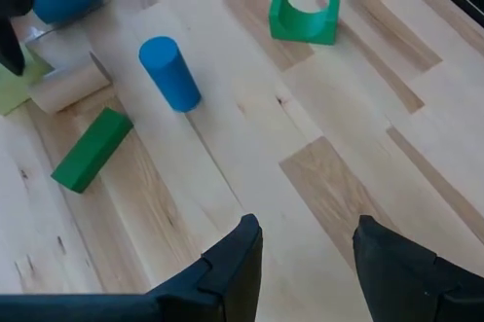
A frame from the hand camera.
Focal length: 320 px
Is the blue cylinder's width bigger than 60 millimetres?
(1) Yes (2) No

2

What would the blue cylinder measure tip to tip?
(1) 64 millimetres (2) 103 millimetres

1

please estimate depth for the blue cylinder
(1) 112 millimetres (2) 53 millimetres (3) 25 millimetres (4) 235 millimetres

4

